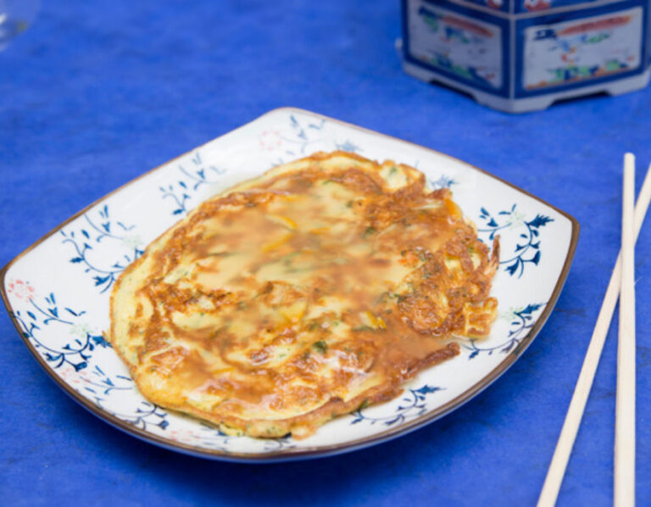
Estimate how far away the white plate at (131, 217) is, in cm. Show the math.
Edge pixels: (79, 405), (515, 187)
Actual size ~ 22.8 cm
Size in the image = sqrt((515 - 79)**2 + (405 - 187)**2) = 487 px
Focal length ~ 1720 px
Distance = focal length * actual size / size in the image = 1720 * 22.8 / 487 = 80.5 cm
